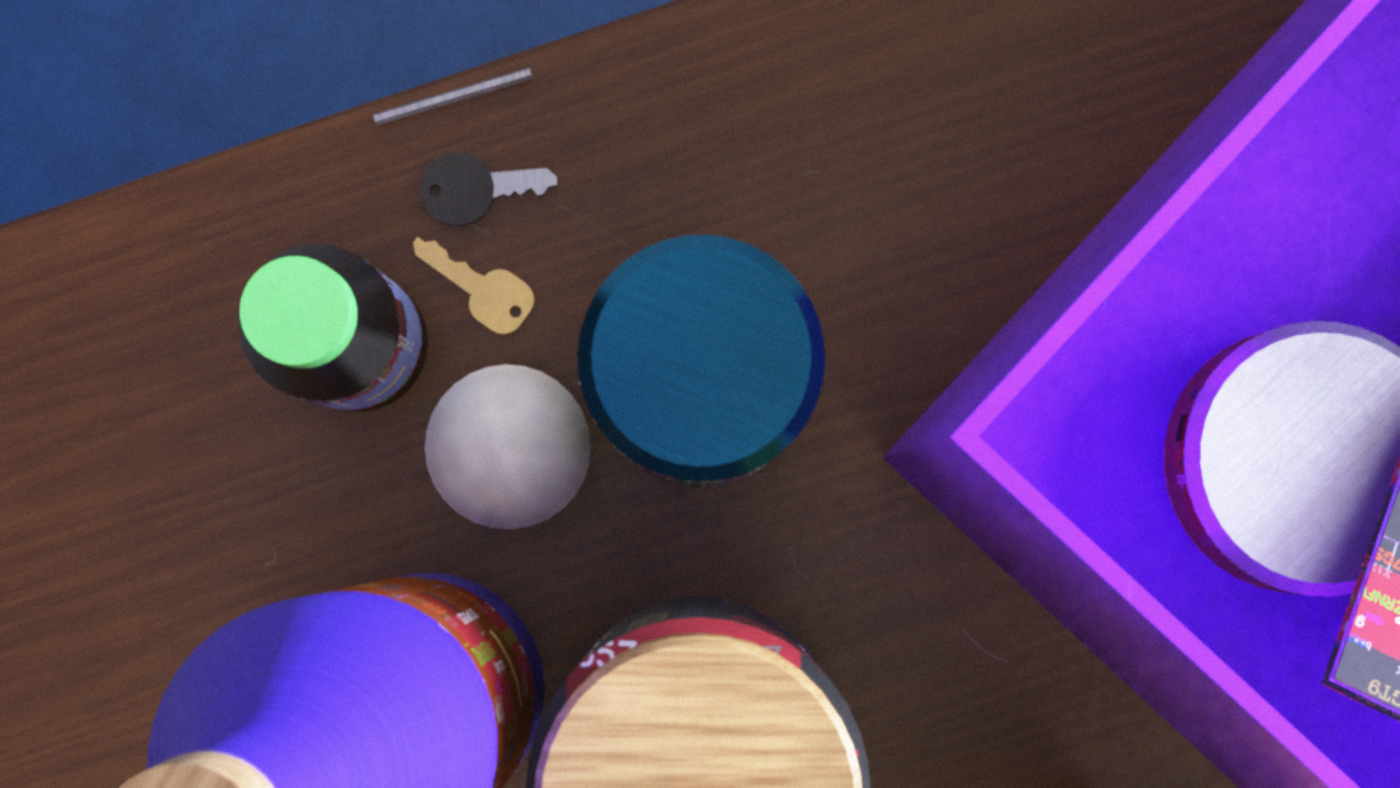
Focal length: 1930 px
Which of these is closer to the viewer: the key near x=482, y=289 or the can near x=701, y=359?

the can

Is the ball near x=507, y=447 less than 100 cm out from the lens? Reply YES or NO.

YES

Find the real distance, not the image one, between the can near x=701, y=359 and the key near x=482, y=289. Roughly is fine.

about 14 cm

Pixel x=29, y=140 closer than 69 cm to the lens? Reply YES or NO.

NO

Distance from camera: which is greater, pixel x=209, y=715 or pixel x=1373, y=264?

pixel x=1373, y=264

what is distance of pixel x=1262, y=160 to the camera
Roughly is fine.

about 63 cm

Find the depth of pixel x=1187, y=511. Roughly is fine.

about 60 cm

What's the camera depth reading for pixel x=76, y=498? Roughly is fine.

about 63 cm

